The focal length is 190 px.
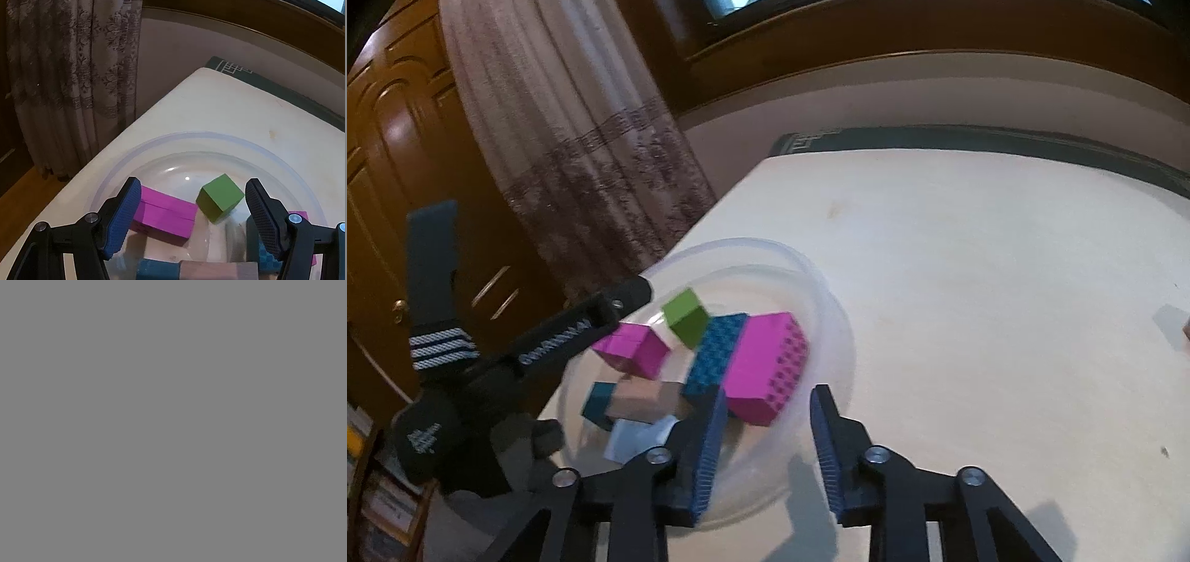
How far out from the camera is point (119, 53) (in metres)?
0.52

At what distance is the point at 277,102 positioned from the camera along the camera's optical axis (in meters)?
0.35

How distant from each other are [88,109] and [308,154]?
0.67m

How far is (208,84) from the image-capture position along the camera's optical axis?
359 mm

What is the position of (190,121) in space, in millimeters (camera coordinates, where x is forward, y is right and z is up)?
(270, 26, 27)

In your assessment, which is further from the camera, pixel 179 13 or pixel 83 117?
pixel 83 117

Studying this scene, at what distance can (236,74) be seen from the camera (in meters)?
0.41

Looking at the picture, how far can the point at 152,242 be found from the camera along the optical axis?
0.14 meters

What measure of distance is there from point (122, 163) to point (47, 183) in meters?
1.00

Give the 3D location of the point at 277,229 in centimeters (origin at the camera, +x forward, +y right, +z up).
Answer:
(6.5, 4.4, -4.0)

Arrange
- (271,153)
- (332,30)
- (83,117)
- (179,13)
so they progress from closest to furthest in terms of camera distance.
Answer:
1. (271,153)
2. (332,30)
3. (179,13)
4. (83,117)

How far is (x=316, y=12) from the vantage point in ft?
1.03

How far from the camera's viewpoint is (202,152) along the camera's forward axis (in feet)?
0.74

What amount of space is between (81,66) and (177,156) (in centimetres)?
50.9

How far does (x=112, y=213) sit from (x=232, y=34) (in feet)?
1.67

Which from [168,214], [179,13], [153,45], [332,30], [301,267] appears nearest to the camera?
[301,267]

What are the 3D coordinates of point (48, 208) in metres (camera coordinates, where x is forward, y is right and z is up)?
(0.147, -0.124, -0.068)

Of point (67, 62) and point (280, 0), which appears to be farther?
point (67, 62)

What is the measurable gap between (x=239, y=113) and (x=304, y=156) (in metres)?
0.13

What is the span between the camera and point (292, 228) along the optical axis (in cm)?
6.3

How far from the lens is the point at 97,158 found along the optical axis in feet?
0.66

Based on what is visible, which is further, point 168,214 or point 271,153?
point 271,153
